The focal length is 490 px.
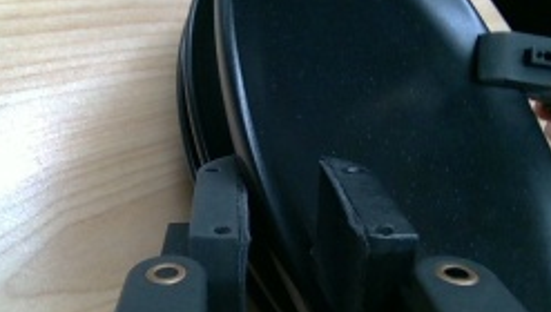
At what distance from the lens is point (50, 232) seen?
0.132 meters

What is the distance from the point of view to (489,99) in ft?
0.789

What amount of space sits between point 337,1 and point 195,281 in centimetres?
15.8

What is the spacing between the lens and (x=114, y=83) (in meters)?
0.168

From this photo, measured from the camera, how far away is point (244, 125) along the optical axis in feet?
0.320

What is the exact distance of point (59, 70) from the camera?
0.513ft

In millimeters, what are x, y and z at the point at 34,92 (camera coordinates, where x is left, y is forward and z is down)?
(76, 148, -20)

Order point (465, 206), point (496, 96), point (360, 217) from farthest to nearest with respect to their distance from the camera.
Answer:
1. point (496, 96)
2. point (465, 206)
3. point (360, 217)

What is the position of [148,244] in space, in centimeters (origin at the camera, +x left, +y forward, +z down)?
(4.0, 14.9, 2.8)

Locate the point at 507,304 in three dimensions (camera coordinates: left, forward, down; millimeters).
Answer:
(-29, 63, 19)

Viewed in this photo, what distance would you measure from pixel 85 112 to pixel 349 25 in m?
0.109

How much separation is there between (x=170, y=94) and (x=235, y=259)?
118 mm

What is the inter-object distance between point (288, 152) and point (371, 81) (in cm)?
6.9

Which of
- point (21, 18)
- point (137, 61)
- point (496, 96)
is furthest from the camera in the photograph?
point (496, 96)

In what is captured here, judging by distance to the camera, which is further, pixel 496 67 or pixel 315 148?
pixel 496 67

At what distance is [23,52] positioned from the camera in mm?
151

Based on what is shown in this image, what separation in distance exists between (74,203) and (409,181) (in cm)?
12.9

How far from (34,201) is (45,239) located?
0.012 metres

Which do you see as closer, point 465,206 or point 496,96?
point 465,206

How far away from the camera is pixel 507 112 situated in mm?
241

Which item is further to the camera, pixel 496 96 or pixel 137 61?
pixel 496 96

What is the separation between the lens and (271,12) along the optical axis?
0.550 feet

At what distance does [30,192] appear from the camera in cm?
13.3
